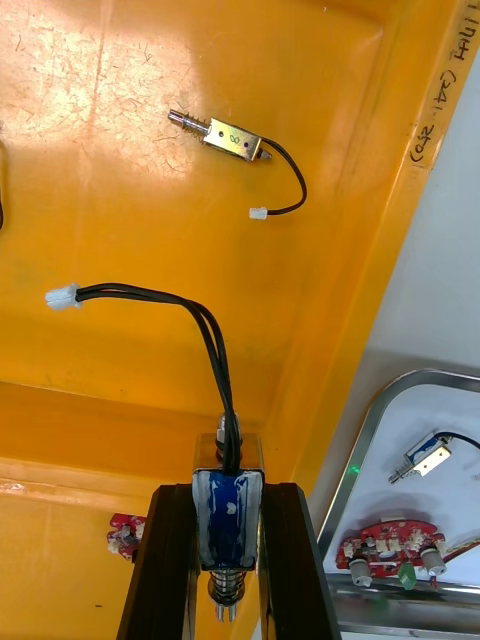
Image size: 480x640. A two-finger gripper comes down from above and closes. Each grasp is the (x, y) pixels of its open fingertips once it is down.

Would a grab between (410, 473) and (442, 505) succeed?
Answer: No

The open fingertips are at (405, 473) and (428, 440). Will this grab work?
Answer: No

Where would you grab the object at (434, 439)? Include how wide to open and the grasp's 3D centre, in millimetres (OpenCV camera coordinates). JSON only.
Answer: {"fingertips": [[401, 435], [438, 471]], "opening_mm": 52, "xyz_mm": [151, 115, 311]}

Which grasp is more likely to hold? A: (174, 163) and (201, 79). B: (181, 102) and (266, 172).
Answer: A

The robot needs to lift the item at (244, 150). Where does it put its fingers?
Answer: [[211, 168], [232, 104]]

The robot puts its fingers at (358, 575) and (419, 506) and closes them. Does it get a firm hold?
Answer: Yes

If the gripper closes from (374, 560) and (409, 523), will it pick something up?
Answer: No

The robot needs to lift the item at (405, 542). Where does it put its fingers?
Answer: [[346, 570], [413, 503]]

